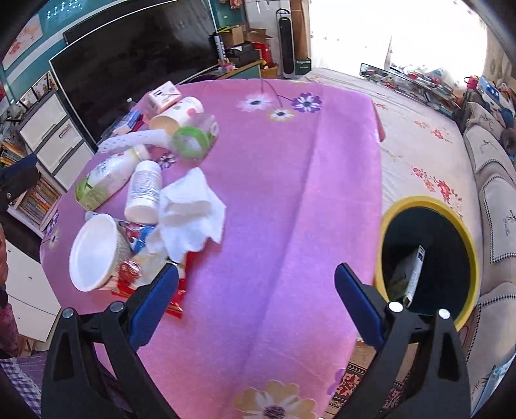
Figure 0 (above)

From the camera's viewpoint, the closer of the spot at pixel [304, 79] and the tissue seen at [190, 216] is the tissue seen at [190, 216].
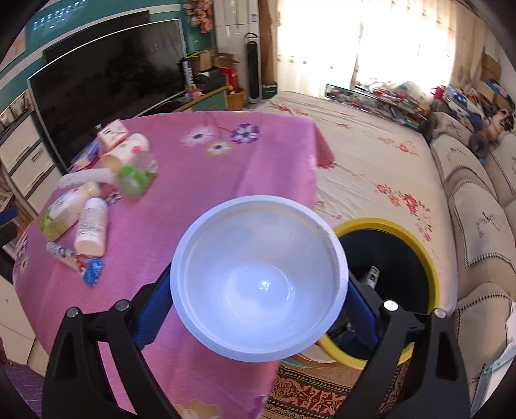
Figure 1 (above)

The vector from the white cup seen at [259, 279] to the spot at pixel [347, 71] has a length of 280 cm.
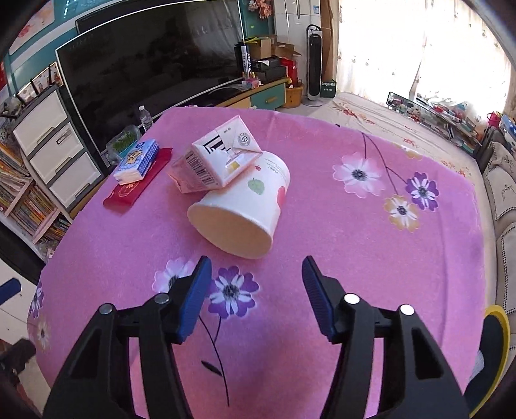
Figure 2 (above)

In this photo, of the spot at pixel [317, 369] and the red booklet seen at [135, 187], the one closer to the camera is the spot at pixel [317, 369].
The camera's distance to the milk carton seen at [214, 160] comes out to 13 cm.
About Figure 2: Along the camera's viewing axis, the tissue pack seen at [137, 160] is 24 cm out.
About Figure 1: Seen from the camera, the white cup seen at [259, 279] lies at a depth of 12 cm.
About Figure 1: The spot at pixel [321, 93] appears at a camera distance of 220 cm.
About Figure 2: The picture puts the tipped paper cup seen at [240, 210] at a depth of 13 cm.
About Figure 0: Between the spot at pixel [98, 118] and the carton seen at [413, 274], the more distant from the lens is the spot at pixel [98, 118].
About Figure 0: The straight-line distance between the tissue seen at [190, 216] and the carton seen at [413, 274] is 35 cm.
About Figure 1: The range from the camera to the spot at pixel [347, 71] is 187 cm.
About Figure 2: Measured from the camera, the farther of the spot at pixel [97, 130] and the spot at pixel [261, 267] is the spot at pixel [97, 130].
